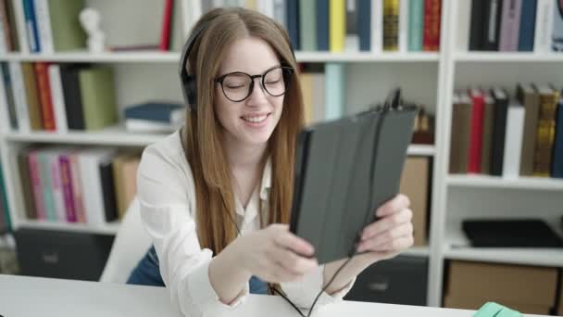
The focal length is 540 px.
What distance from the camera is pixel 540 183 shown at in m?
1.83

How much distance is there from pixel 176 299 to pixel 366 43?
47.2 inches

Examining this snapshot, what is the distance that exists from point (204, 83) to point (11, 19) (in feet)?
4.85

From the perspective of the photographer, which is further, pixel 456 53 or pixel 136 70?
pixel 136 70

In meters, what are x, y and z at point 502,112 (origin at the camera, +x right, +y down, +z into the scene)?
(0.73, -0.15, 1.80)

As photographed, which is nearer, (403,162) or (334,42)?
(403,162)

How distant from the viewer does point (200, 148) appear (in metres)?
1.09

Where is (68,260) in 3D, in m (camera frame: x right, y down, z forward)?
(-0.89, 0.43, 2.26)

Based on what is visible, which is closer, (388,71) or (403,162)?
(403,162)

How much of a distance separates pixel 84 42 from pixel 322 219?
6.19 feet

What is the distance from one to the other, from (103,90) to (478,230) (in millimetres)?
1588

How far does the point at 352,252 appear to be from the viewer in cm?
77

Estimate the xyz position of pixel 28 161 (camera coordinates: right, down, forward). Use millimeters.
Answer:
(-1076, 14, 2305)

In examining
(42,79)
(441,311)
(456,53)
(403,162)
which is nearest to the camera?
(403,162)

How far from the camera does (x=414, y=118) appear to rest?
0.70 m

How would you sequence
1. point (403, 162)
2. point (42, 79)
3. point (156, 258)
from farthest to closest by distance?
point (42, 79) → point (156, 258) → point (403, 162)

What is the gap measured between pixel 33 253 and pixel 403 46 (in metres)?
1.72

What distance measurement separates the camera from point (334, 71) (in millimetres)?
1917

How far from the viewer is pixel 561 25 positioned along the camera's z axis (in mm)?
1698

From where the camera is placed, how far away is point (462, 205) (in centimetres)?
216

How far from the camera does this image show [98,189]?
88.0 inches

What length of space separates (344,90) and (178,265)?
135 centimetres

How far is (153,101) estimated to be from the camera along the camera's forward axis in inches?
91.3
